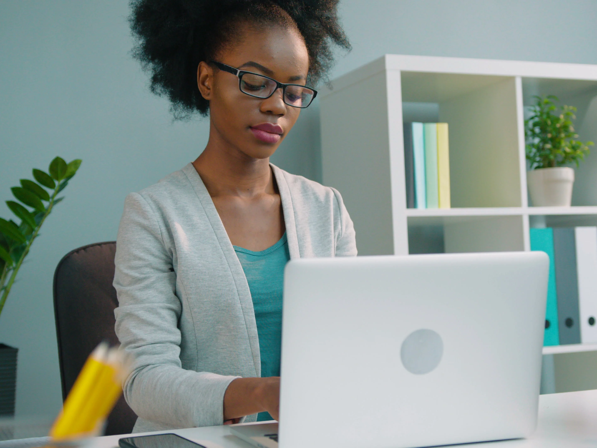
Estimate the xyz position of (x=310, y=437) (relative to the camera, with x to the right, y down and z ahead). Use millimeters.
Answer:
(12, 215, 667)

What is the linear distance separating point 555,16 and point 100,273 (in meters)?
1.93

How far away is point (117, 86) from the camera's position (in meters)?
1.90

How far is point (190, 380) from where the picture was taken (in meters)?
0.95

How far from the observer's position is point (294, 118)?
1.25m

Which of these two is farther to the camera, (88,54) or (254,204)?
(88,54)

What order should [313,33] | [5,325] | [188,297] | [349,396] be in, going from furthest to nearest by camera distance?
[5,325] → [313,33] → [188,297] → [349,396]

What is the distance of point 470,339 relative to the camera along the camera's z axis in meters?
0.71

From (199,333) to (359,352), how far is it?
568 millimetres

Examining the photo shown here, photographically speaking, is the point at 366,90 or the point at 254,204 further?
the point at 366,90

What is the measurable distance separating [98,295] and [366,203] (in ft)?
2.80

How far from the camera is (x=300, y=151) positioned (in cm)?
215

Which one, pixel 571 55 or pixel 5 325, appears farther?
pixel 571 55

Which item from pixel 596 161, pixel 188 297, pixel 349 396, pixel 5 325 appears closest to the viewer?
pixel 349 396

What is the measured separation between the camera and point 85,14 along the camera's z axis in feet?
6.12

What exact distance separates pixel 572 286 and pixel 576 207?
0.76 feet

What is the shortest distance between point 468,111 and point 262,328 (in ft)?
3.91

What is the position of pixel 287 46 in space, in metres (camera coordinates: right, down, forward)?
(-0.02, -0.33, 1.22)

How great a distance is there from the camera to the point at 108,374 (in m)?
0.28

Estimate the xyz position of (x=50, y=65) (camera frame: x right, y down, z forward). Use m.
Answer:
(-0.69, -0.44, 1.82)

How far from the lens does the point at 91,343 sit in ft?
4.16

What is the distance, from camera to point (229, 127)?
1.23 m

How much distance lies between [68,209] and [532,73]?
1.38 m
